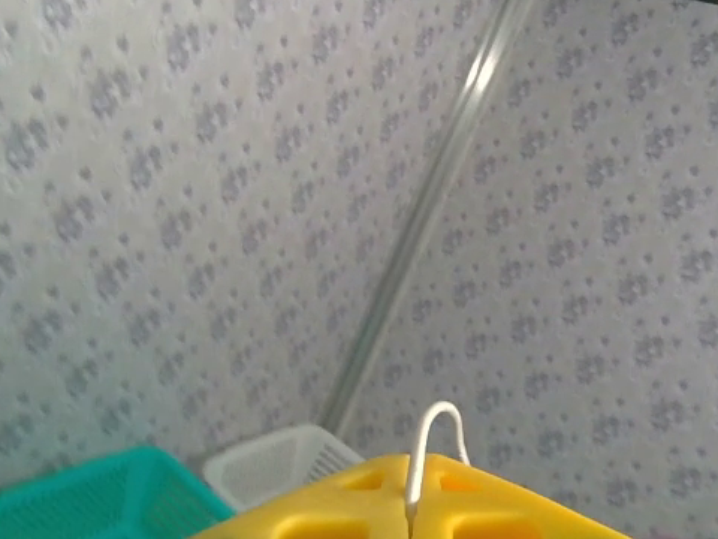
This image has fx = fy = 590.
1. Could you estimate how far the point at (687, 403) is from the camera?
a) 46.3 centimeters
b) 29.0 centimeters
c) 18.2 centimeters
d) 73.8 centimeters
d
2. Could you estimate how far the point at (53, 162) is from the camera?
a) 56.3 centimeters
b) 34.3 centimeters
a
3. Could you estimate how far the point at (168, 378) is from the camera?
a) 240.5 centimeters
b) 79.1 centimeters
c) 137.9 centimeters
b
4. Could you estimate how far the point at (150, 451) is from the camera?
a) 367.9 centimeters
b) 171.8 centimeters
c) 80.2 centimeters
c
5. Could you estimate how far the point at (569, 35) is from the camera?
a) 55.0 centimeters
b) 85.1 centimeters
b
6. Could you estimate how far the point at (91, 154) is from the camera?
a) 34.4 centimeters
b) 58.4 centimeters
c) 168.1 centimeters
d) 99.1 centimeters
b
